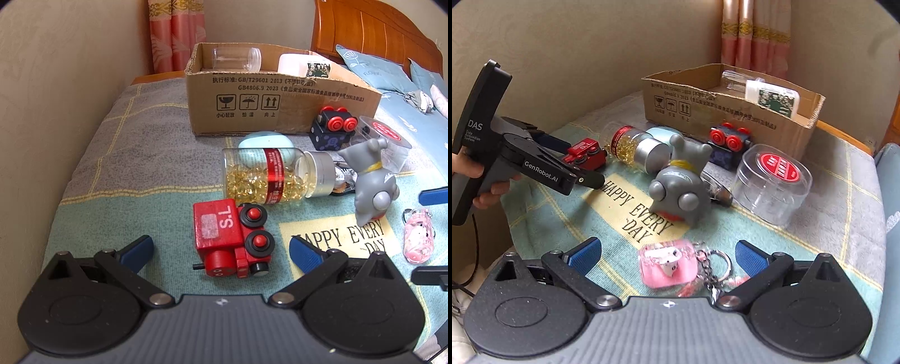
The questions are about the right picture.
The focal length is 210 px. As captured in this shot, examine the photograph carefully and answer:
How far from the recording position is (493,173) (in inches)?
6.26

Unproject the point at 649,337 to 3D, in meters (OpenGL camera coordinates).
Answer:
(-0.005, -0.035, -0.042)

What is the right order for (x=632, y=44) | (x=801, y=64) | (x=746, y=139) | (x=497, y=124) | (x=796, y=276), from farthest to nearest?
1. (x=801, y=64)
2. (x=632, y=44)
3. (x=746, y=139)
4. (x=497, y=124)
5. (x=796, y=276)

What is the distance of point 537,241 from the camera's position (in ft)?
0.589

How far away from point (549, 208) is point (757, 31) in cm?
82.0

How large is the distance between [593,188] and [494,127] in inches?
5.27

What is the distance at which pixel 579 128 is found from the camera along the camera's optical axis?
0.348 metres

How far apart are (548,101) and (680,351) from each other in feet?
1.418

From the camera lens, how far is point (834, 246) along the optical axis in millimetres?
159

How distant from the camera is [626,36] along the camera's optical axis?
38.1 centimetres

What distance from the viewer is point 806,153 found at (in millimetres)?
274

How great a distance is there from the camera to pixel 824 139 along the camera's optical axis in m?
0.308

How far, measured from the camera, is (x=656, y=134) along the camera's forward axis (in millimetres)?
271

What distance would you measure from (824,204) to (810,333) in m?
0.227

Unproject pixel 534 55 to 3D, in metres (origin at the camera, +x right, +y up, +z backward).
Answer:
(-0.242, 0.245, -0.256)

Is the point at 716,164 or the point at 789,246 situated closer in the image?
the point at 789,246

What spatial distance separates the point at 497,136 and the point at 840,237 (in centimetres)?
35.5

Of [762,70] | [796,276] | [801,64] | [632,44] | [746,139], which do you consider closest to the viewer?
[796,276]

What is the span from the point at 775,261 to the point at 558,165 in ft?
0.595

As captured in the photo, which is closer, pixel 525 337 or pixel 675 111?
pixel 525 337

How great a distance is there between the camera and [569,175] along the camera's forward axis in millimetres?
171

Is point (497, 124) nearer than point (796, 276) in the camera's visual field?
No

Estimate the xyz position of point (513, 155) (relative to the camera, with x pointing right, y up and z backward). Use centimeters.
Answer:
(-13.2, 3.2, -14.1)
